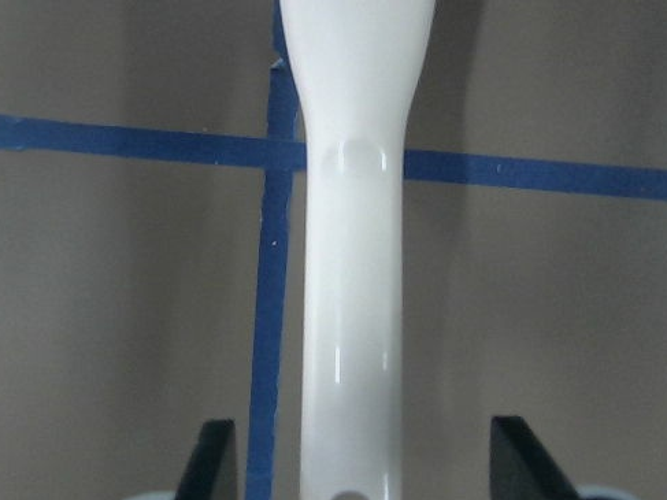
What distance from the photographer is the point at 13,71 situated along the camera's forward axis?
198 millimetres

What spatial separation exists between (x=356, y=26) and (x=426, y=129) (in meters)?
0.07

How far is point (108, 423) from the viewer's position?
234 millimetres

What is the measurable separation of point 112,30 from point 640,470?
0.24 meters

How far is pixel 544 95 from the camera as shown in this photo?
19.8 centimetres

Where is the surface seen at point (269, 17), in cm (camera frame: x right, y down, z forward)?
(-2.0, -7.1, 19.0)

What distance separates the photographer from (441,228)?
0.21m

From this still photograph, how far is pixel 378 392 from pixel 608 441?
12.8cm

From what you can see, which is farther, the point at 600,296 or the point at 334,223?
the point at 600,296

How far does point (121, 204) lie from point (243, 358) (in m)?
0.07

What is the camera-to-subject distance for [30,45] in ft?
0.64

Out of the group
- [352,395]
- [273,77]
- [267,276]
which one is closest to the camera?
[352,395]

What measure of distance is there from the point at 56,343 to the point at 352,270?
0.438 feet

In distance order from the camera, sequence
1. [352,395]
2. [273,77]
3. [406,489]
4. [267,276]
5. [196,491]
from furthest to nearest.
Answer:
[406,489], [267,276], [273,77], [352,395], [196,491]

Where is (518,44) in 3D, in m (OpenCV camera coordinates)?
(0.057, -0.063, 0.193)

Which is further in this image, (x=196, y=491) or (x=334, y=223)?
(x=334, y=223)

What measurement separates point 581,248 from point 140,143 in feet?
0.49

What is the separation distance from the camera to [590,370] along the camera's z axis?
225 mm

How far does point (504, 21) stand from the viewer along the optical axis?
191 millimetres

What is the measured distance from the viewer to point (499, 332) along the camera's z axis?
8.70 inches

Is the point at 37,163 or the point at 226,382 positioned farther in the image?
the point at 226,382

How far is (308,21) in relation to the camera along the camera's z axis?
14.2 cm

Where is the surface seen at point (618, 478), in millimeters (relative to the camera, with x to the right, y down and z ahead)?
(104, 83, 237)
